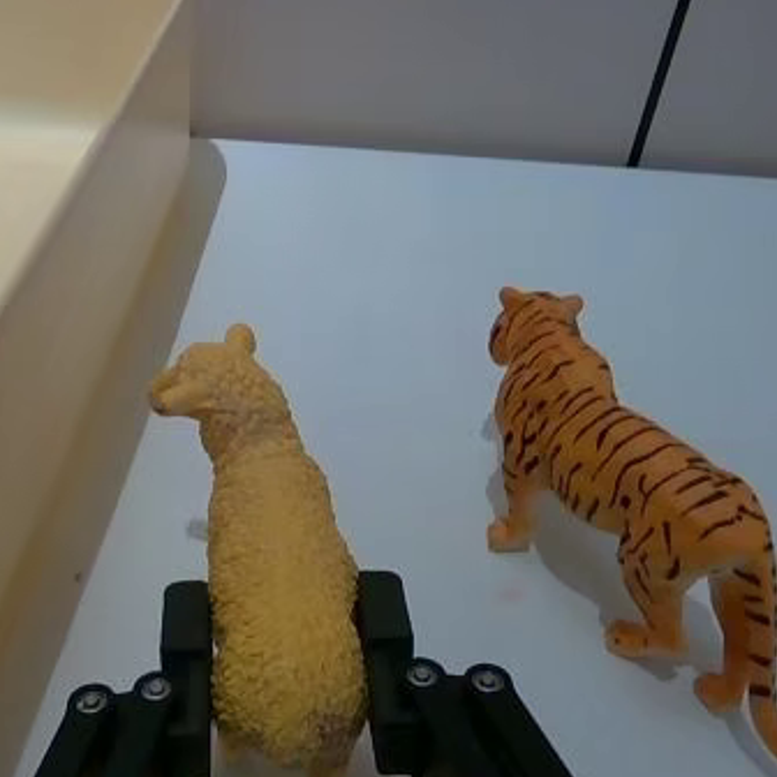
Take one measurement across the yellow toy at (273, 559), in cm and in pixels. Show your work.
Physical size ≈ 2.6 cm
Endpoints: (210, 573), (346, 545)
Apparent size = sqrt((346 - 210)^2 + (573 - 545)^2) = 139 px
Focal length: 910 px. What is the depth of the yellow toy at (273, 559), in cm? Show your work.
Depth = focal length * physical size / apparent size = 910 * 2.6 / 139 = 17.0 cm
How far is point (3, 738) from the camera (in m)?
0.203
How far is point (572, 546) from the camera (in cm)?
23.5
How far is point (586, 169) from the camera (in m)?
0.349
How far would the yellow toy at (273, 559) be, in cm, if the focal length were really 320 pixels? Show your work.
Depth = focal length * physical size / apparent size = 320 * 2.6 / 139 = 6.0 cm
